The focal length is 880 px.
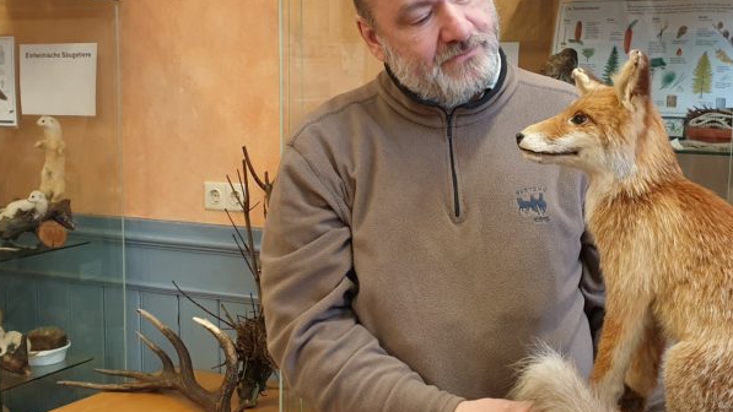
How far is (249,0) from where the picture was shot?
2.54m

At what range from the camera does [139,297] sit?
9.27ft

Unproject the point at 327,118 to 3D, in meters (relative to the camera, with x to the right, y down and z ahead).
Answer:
(-0.06, -0.14, 1.43)

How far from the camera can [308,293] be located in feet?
4.48

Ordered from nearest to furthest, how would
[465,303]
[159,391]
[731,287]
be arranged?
[731,287]
[465,303]
[159,391]

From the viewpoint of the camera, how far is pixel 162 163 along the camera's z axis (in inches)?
108

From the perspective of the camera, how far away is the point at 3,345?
8.38 ft

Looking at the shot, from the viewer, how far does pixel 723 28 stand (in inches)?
66.5

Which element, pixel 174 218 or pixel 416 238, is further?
pixel 174 218

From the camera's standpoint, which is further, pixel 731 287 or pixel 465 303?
pixel 465 303

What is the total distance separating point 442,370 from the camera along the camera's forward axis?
4.35 feet

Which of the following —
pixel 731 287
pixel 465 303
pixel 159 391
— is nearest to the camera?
pixel 731 287

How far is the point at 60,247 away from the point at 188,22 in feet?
2.56

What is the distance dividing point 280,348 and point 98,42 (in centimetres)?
166

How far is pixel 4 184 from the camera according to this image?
8.39 ft

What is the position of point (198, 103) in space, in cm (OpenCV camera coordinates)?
(-50, -30, 265)

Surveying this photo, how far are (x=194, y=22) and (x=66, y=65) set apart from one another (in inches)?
16.5

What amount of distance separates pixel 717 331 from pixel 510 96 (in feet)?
1.84

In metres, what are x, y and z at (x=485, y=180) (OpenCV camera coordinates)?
(0.18, -0.04, 1.32)

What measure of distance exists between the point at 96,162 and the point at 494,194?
176 cm

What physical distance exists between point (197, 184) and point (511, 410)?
5.73 feet

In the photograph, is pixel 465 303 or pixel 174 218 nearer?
pixel 465 303

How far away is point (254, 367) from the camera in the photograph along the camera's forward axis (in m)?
2.28
